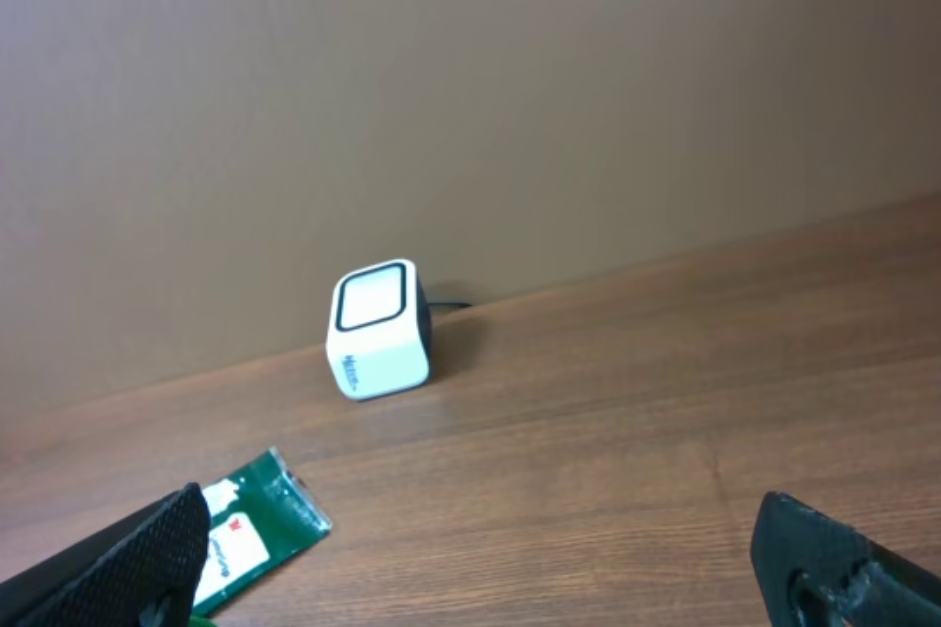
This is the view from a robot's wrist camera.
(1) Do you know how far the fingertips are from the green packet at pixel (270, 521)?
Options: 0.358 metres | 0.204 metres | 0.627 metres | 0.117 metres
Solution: 0.358 metres
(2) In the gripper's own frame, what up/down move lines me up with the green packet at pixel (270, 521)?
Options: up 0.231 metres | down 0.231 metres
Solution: down 0.231 metres
